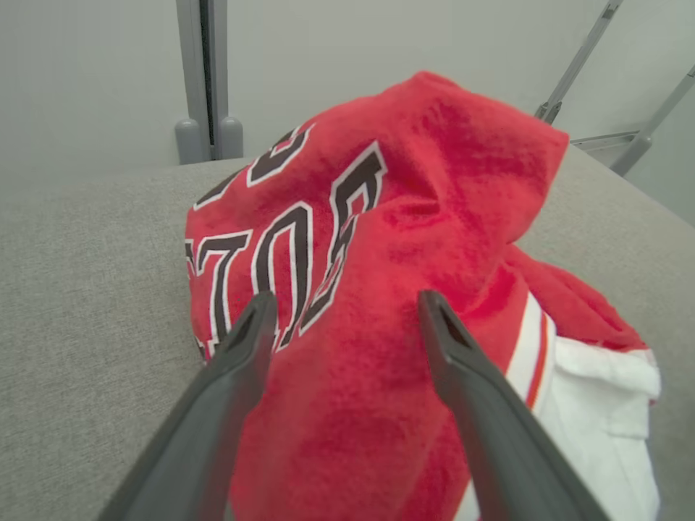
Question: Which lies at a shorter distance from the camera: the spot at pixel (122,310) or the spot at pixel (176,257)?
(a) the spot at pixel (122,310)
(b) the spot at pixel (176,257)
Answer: a

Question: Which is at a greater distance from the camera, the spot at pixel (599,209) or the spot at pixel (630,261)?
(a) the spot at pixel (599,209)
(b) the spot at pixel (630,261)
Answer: a

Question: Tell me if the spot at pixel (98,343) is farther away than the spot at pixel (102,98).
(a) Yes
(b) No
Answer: b

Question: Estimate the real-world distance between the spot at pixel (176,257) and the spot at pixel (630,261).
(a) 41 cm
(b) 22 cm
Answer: a

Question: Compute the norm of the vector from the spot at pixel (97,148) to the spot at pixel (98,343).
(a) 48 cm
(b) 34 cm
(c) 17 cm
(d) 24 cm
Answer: a

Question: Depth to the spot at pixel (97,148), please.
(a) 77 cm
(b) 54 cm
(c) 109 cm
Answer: b

